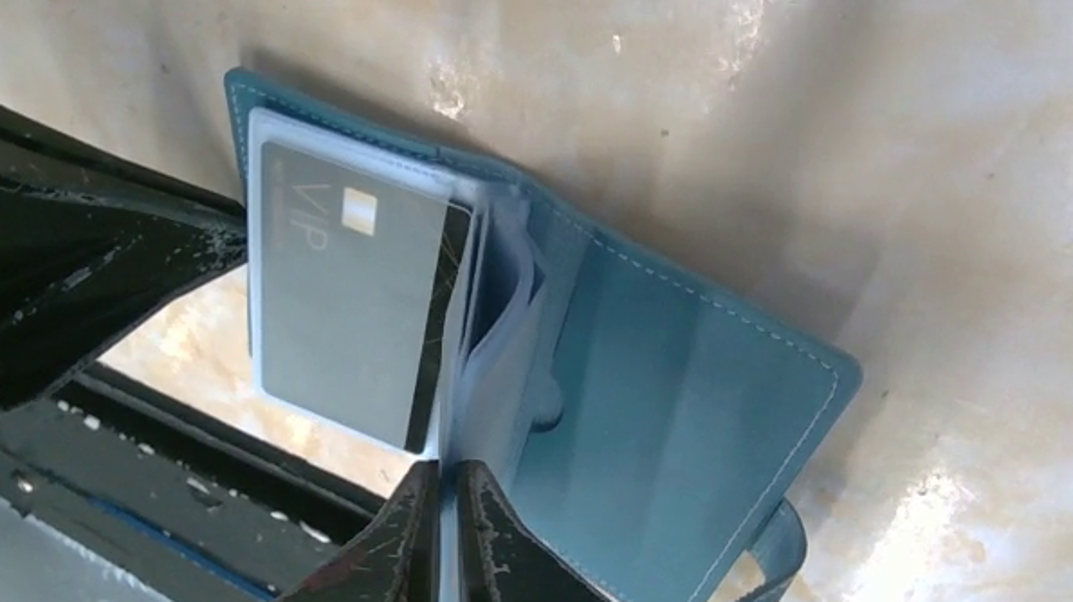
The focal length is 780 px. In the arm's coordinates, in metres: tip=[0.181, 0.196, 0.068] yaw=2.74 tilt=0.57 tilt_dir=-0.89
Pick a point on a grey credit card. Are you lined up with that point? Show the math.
Grey credit card: pixel (361, 240)
Spot straight below the gripper: (554, 348)
Offset right in the picture: about -0.050 m
Offset up in the picture: about 0.017 m
Picture right, in the arm's axes = (cos(yaw), sin(yaw)) = (cos(2.74), sin(2.74)) = (-0.920, 0.391)
Picture up, in the arm's axes = (-sin(yaw), cos(yaw)) = (-0.391, -0.920)
Move = offset right * picture right + offset up * picture up = -0.050 * (-0.920, 0.391) + 0.017 * (-0.391, -0.920) = (0.039, -0.035) m
Goal = tip + move = (0.181, 0.196) + (0.039, -0.035) = (0.220, 0.161) m
Length of the move = sqrt(0.039^2 + (-0.035)^2) = 0.052 m
Lined up (within 0.02 m)? 0.052 >= 0.02, so no
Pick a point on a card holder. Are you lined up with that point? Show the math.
Card holder: pixel (648, 402)
Spot straight below the gripper: (554, 348)
Offset right in the picture: about 0.024 m
Offset up in the picture: about -0.010 m
Picture right, in the arm's axes = (cos(yaw), sin(yaw)) = (cos(2.74), sin(2.74)) = (-0.920, 0.391)
Picture up, in the arm's axes = (-sin(yaw), cos(yaw)) = (-0.391, -0.920)
Move = offset right * picture right + offset up * picture up = 0.024 * (-0.920, 0.391) + (-0.010) * (-0.391, -0.920) = (-0.018, 0.019) m
Goal = tip + move = (0.181, 0.196) + (-0.018, 0.019) = (0.163, 0.215) m
Length of the move = sqrt((-0.018)^2 + 0.019^2) = 0.026 m
Lined up (within 0.02 m)? 0.026 >= 0.02, so no
